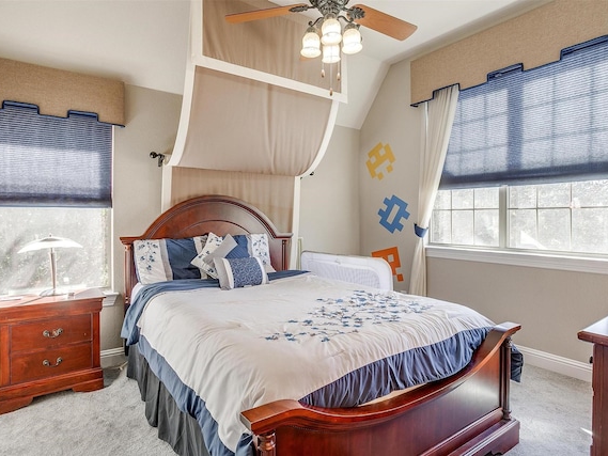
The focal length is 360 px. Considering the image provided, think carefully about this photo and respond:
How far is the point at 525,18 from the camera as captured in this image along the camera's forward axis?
3066mm

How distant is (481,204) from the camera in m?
3.63

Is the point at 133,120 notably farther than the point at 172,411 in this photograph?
Yes

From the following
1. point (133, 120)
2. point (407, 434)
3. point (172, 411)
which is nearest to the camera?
point (407, 434)

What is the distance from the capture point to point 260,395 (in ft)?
3.89

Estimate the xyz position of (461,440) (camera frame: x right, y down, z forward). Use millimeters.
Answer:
(753, 1022, 1743)

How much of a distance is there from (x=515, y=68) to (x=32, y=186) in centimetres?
410

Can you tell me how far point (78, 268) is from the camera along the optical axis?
303cm

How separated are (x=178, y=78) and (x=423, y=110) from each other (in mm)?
2565

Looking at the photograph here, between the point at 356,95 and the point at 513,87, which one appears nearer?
the point at 513,87

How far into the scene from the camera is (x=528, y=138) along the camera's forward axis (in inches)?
126

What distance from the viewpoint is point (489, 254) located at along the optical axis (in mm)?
3420

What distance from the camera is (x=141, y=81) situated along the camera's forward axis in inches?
124

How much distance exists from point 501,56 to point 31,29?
3.78 metres

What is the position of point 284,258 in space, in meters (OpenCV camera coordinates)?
(-0.21, 0.33, 3.79)

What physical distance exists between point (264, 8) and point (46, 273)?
9.02ft

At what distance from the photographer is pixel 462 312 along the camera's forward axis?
2003 mm

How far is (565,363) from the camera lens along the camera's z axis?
293 centimetres

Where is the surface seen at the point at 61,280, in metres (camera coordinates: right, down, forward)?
(-2.05, 0.44, 2.96)

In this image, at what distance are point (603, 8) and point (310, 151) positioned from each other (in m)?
2.45

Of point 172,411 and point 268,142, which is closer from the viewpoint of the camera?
point 172,411

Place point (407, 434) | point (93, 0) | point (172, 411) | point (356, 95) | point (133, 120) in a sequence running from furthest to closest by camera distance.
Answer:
point (356, 95)
point (133, 120)
point (93, 0)
point (172, 411)
point (407, 434)

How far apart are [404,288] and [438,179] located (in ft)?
4.26
